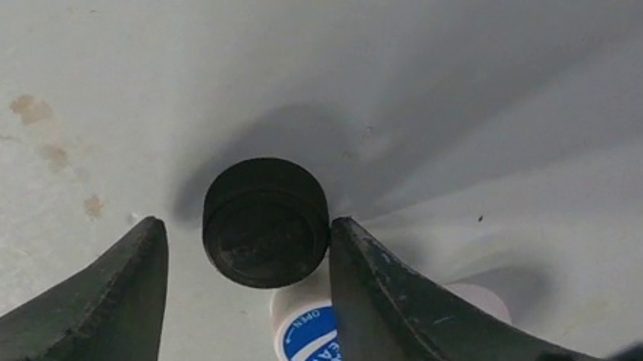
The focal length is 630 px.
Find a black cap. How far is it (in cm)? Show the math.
Pixel: (267, 208)
Opposite edges: (266, 159), (266, 287)
Size in pixels = 287 - 159 = 128 px
Physical size: about 3.1 cm
Distance = focal length * physical size / size in pixels = 630 * 3.1 / 128 = 15.3 cm
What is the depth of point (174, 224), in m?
0.155
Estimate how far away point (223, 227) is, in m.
0.143
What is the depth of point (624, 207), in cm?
15.1
